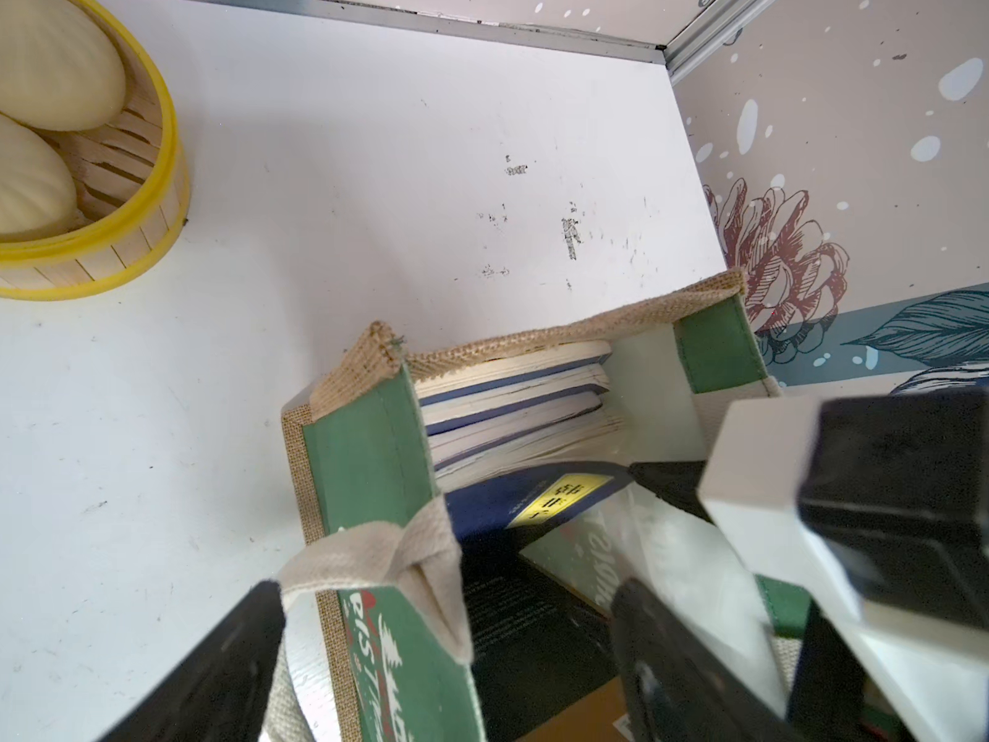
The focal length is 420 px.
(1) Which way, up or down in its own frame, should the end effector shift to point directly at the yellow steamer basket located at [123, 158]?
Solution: Go up.
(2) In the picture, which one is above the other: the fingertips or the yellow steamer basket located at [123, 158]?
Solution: The yellow steamer basket located at [123, 158] appears above the fingertips in the picture.
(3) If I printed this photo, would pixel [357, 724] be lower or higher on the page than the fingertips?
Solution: Pixel [357, 724] is lower in the photo.
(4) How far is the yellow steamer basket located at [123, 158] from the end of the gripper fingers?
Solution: I estimate 31.2 cm.
